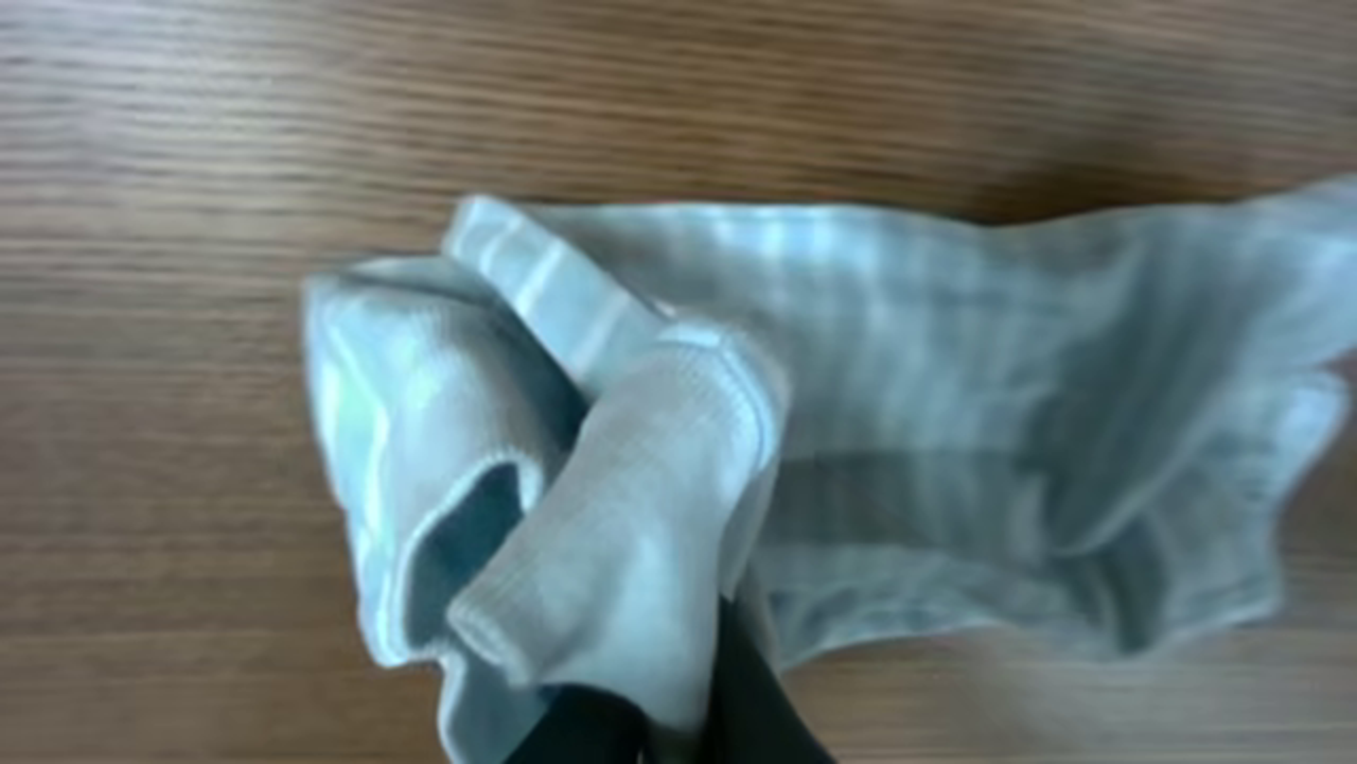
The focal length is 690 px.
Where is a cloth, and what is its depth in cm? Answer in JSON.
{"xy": [1067, 406], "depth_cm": 15.7}
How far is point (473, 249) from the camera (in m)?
0.130
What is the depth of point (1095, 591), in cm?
15.9
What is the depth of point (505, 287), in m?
0.127
